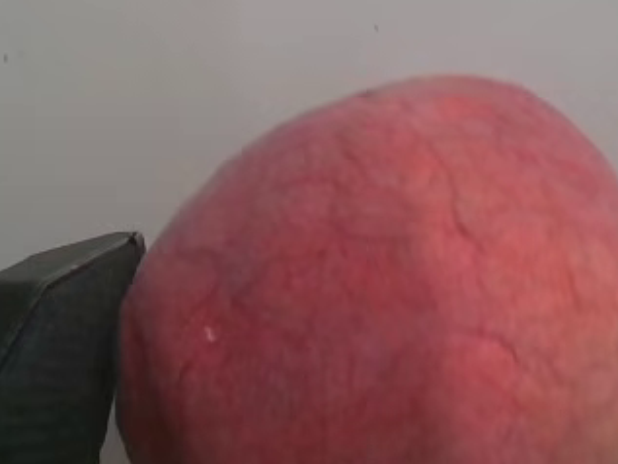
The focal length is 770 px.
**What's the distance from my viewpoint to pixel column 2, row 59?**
154 millimeters

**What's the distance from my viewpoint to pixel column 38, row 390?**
70 millimeters

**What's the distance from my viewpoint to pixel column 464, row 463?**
67 millimeters

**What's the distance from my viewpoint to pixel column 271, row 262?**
74 millimeters

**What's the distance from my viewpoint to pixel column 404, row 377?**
68 millimeters

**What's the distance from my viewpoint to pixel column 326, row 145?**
81 millimeters

